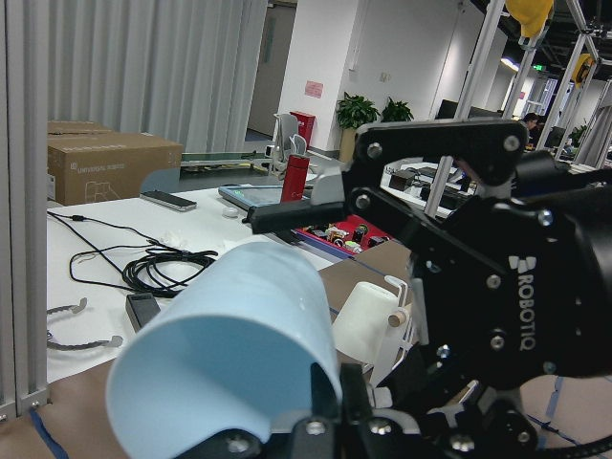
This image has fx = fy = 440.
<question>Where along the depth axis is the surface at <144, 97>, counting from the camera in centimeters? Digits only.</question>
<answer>376.2</answer>
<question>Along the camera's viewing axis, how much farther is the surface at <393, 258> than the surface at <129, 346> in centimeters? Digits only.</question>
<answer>95.9</answer>
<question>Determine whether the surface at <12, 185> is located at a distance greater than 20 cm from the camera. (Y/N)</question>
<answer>Y</answer>
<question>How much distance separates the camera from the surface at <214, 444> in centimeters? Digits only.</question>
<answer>10.4</answer>
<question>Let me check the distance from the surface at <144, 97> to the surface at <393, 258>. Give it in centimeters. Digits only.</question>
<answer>333.0</answer>
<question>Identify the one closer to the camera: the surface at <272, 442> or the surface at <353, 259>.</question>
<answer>surface at <272, 442></answer>
